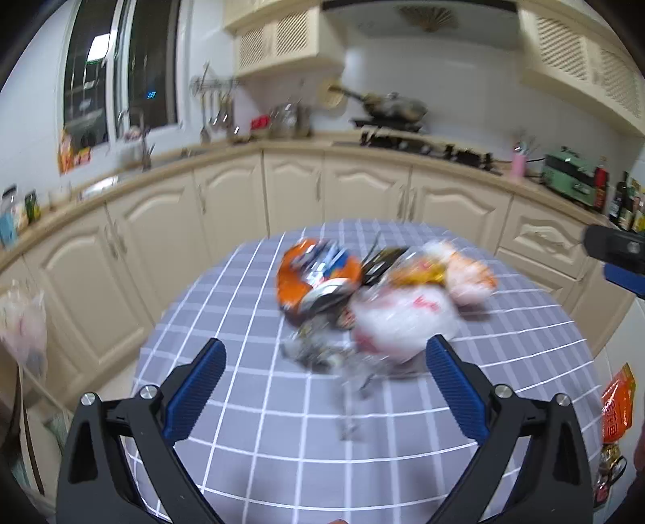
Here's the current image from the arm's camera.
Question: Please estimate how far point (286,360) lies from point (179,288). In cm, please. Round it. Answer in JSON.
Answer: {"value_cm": 109}

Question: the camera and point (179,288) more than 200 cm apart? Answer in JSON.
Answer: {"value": false}

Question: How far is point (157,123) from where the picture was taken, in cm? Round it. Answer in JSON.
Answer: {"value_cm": 115}

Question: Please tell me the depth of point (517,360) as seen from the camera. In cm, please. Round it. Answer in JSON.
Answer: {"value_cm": 19}

